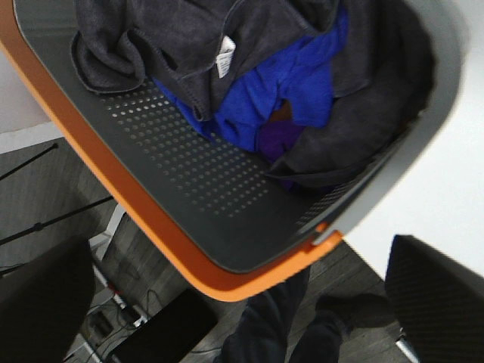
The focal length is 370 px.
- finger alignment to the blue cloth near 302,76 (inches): right 2.3 / up 1.1
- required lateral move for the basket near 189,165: left
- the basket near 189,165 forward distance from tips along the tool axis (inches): 10.1
